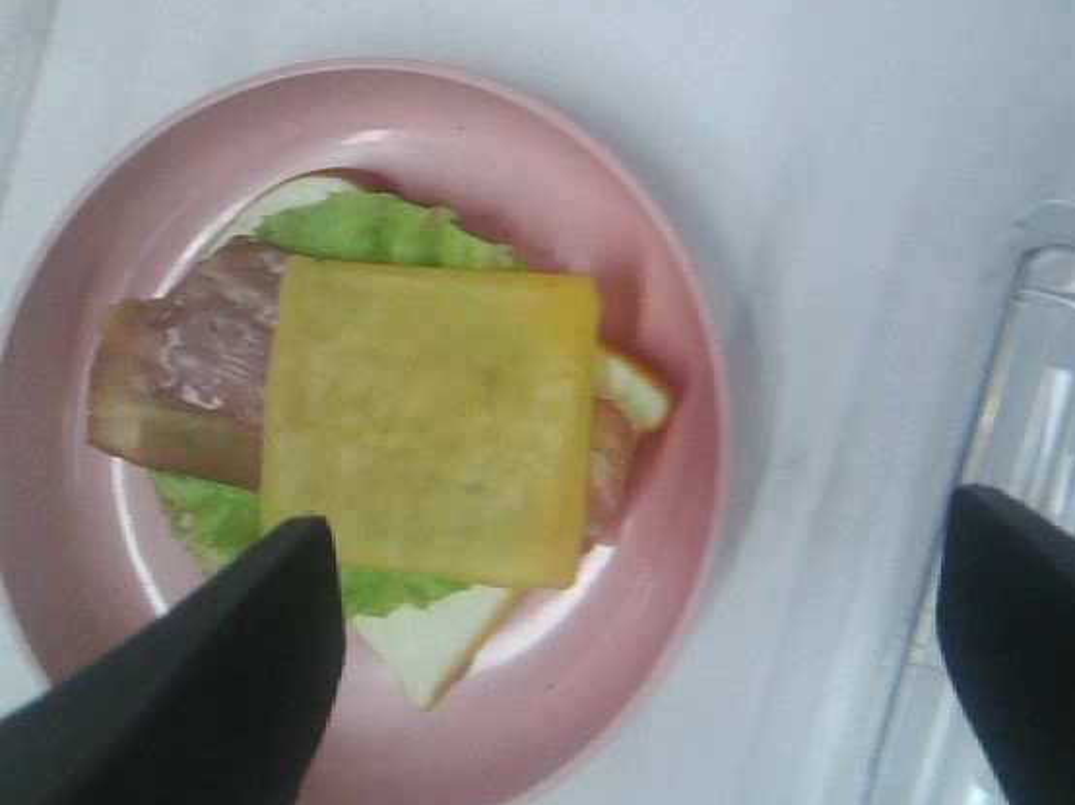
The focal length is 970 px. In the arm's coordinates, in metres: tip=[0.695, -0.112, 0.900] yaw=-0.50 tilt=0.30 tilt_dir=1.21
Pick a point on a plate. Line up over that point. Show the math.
Plate: at (92, 563)
Spot straight below the gripper: (630, 406)
Gap right in the image ≈ -0.154 m
Gap up in the image ≈ -0.050 m
Image right, in the arm's axes = (cos(yaw), sin(yaw)) = (cos(-0.50), sin(-0.50)) = (0.878, -0.479)
Image up, in the arm's axes = (-sin(yaw), cos(yaw)) = (0.479, 0.878)
Move = gap right * image right + gap up * image up = -0.154 * (0.878, -0.479) + (-0.050) * (0.479, 0.878) = (-0.159, 0.030) m
New position = tip + move = (0.695, -0.112) + (-0.159, 0.030) = (0.536, -0.082) m
Length of the move = sqrt((-0.159)^2 + 0.030^2) = 0.162 m
Lined up before the move (within 0.02 m)? 0.162 >= 0.02, so no
